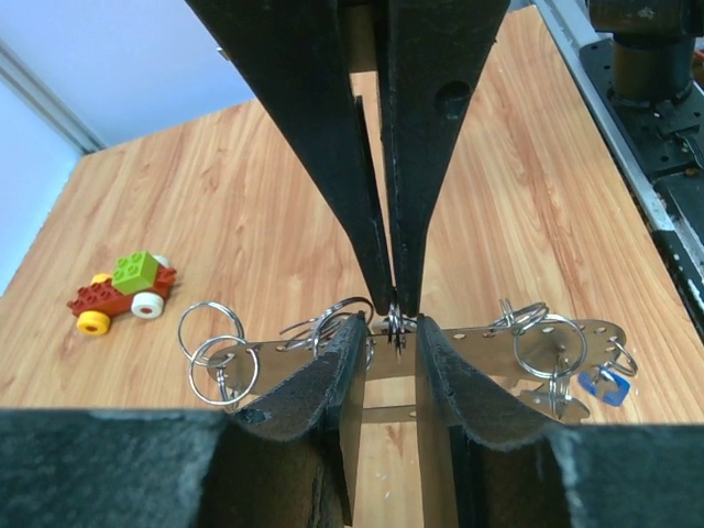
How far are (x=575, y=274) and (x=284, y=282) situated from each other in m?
0.254

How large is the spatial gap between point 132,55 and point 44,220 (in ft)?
0.894

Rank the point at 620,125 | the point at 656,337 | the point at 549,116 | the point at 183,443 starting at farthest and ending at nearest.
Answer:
the point at 549,116 → the point at 620,125 → the point at 656,337 → the point at 183,443

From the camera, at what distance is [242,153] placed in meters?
0.616

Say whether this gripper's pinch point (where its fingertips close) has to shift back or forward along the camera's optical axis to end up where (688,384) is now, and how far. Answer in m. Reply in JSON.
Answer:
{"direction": "forward", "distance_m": 0.118}

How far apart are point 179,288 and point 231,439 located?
0.497 meters

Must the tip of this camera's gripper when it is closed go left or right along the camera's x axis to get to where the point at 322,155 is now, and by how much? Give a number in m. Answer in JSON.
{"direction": "left", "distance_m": 0.019}

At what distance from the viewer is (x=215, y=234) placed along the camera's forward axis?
1.751 feet

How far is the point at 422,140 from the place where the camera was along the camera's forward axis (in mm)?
105

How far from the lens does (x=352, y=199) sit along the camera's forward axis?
0.117 m

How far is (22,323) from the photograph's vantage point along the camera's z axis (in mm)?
572

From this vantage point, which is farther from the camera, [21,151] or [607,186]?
[21,151]

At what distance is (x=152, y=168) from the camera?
679mm

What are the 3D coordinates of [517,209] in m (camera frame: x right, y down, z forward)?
(0.141, -0.046, 0.395)

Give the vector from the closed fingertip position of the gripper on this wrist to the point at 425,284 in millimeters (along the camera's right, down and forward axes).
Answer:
(48, -2, 237)

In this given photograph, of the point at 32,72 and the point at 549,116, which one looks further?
the point at 32,72

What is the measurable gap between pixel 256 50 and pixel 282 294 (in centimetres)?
36.8

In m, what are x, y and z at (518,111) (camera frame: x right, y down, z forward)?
(0.168, -0.154, 0.467)

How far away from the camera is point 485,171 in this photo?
1.427 ft

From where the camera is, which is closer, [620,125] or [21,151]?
[620,125]

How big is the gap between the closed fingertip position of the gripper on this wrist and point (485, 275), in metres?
0.238

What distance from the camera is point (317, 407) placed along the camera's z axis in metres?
0.079

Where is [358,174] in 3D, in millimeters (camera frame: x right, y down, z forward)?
(2, -21, 112)

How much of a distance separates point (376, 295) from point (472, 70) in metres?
0.073

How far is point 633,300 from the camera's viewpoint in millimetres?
310

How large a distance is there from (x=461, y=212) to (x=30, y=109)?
69.9 centimetres

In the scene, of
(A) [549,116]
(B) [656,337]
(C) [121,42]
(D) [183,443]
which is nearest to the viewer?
(D) [183,443]
